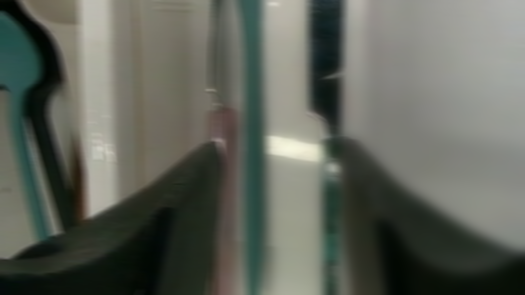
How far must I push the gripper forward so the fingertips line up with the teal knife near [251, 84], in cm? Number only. 6.7
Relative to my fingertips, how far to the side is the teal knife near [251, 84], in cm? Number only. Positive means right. -1.5
